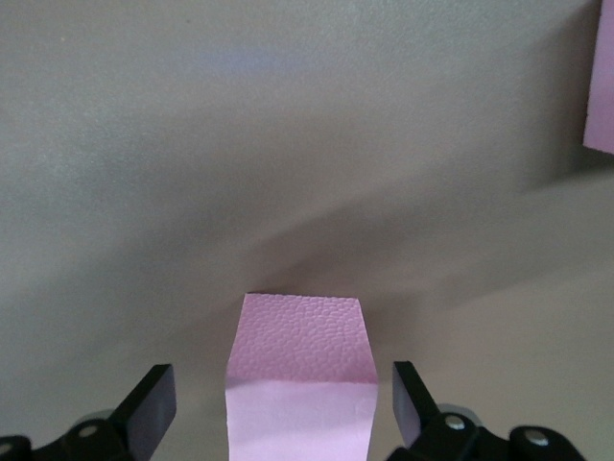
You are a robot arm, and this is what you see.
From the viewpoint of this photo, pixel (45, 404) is 22.3 centimetres away.
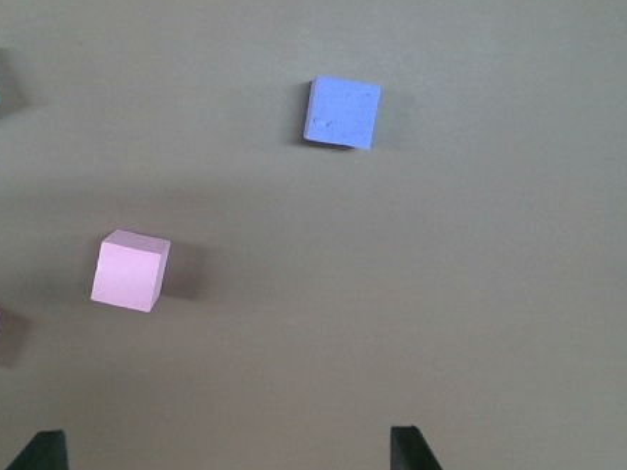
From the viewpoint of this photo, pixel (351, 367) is 62.7 centimetres away.
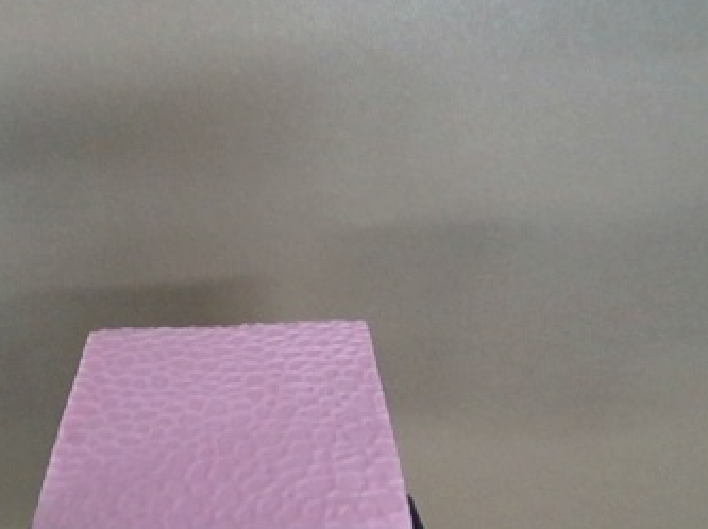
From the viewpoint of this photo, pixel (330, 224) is 25.3 centimetres away.
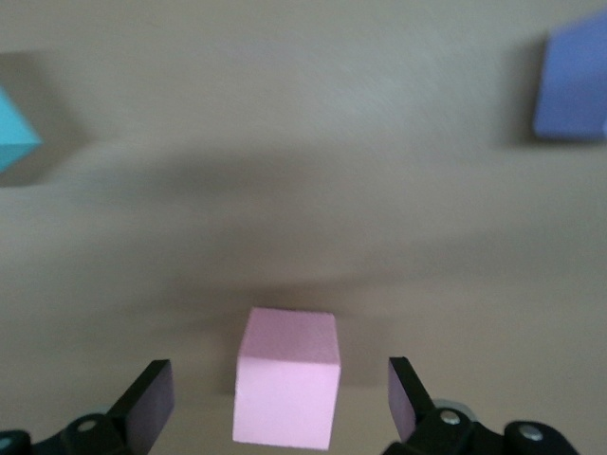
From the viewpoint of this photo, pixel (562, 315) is 26.6 centimetres away.
